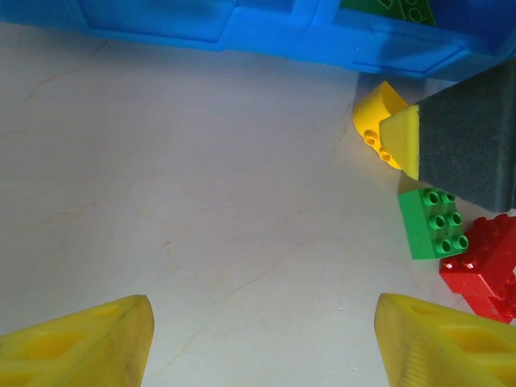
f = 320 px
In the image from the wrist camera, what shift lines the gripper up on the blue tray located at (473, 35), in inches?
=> 5.5 right and 3.0 up
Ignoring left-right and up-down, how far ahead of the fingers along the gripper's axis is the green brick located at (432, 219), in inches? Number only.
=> 4.4
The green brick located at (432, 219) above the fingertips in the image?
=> yes
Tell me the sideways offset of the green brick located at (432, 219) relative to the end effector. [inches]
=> 4.5 right
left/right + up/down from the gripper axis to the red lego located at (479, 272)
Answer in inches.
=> 5.5 right and 2.4 down
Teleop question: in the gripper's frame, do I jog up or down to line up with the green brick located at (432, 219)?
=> down
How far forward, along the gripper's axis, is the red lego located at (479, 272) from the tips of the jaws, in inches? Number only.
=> 3.6
